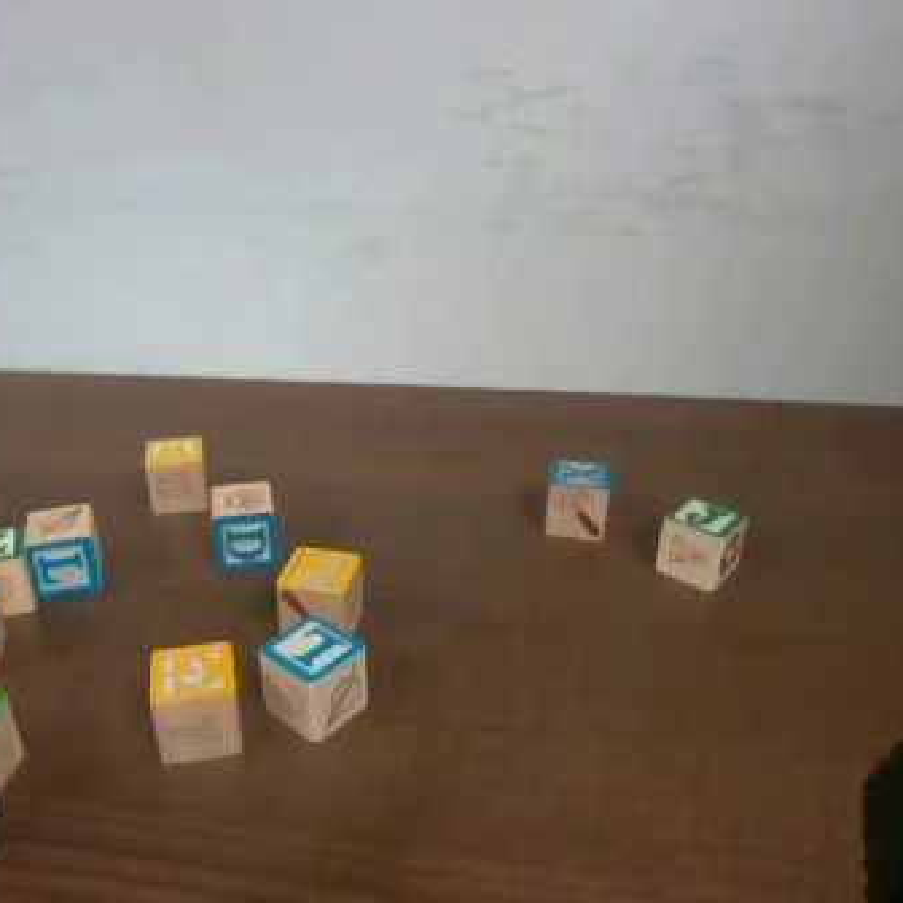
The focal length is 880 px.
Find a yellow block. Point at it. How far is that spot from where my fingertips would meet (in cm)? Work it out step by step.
Where the fingertips would meet: pixel (385, 801), depth ≈ 9.5 cm
Yellow block: pixel (189, 670), depth ≈ 33.2 cm
Ahead = object depth - fingertip depth = 33.2 - 9.5 = 23.7 cm
Right of the fingertips ≈ -7.5 cm
Down from the fingertips ≈ 3.8 cm
Straight-line distance = √(ahead² + right² + down²) = √(23.7² + (-7.5)² + 3.8²) = 25.1 cm
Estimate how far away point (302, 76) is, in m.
0.562
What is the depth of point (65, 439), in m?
0.582
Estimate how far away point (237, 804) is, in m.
0.315
